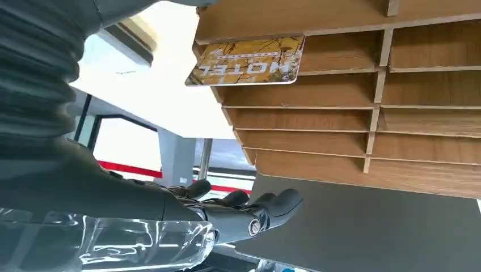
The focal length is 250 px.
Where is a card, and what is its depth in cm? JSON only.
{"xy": [247, 60], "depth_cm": 12.0}
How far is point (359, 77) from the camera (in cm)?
15.2
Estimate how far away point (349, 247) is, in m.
0.274
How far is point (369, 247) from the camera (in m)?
0.269
